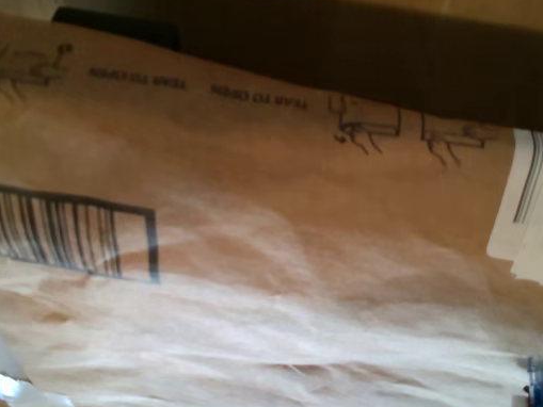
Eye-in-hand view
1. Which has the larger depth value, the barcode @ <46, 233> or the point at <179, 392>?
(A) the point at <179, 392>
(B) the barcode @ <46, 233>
(A) the point at <179, 392>
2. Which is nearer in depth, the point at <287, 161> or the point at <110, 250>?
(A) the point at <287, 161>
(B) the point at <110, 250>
(A) the point at <287, 161>
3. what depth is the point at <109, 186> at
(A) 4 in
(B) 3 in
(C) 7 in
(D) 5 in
(C) 7 in
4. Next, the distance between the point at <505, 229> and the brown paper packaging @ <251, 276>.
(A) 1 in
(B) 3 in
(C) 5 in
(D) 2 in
(B) 3 in
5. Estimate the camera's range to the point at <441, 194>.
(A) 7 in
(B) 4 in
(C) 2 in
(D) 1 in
(A) 7 in
